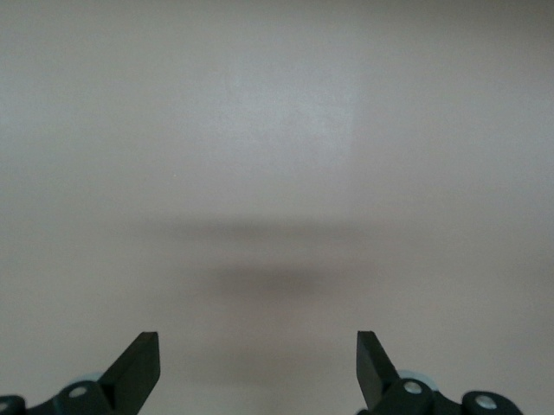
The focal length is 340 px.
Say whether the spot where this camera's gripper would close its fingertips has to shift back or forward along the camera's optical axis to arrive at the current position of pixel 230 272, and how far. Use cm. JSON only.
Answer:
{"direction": "forward", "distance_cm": 38.0}

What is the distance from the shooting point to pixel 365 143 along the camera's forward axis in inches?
20.25

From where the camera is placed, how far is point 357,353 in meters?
0.147

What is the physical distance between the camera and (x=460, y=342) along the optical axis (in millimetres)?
565

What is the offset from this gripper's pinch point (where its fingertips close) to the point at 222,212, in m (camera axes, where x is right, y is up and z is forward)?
(-0.080, 0.061, 0.365)

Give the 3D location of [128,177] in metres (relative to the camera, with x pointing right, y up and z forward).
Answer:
(-0.235, 0.052, 0.520)

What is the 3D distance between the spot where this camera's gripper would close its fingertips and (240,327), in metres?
0.419

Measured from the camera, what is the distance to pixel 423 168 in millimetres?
521

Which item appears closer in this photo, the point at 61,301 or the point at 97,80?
the point at 97,80

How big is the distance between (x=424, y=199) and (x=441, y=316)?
20.3 centimetres

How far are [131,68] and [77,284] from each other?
0.353 meters

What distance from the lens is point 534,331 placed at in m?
0.563

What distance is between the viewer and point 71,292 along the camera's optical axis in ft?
1.795

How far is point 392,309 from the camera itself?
55.5 centimetres

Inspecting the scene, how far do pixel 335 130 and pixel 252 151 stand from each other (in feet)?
0.430

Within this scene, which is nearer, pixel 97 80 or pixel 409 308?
pixel 97 80

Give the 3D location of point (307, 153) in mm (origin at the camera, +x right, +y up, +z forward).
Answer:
(43, 89, 516)

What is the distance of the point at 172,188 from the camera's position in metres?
0.523

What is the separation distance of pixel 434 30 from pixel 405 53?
53 millimetres

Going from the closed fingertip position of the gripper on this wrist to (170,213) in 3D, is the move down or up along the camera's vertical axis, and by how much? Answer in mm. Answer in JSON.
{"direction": "up", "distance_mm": 58}

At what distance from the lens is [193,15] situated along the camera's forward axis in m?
0.485

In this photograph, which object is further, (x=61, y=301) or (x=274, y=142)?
(x=61, y=301)

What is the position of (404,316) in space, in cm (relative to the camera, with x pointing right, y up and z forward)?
(20.8, -17.5, 55.7)

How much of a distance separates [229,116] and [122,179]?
194 mm

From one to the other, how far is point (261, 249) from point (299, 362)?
0.683ft
